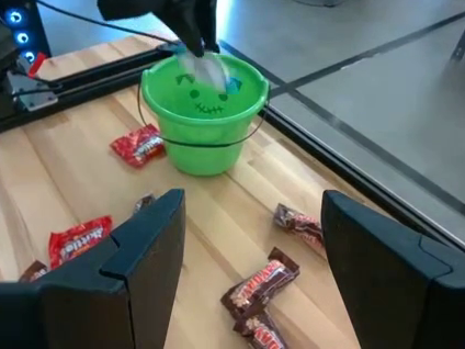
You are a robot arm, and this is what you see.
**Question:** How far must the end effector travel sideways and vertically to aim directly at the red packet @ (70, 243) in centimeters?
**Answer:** left by 20.2, down by 20.0

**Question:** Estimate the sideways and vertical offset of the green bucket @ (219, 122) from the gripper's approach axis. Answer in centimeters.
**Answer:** left by 2.2, down by 6.3

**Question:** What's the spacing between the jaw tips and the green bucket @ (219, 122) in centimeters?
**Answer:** 31.9

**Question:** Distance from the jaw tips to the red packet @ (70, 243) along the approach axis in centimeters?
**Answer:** 26.5

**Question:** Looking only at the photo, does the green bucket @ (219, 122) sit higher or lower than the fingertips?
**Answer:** higher

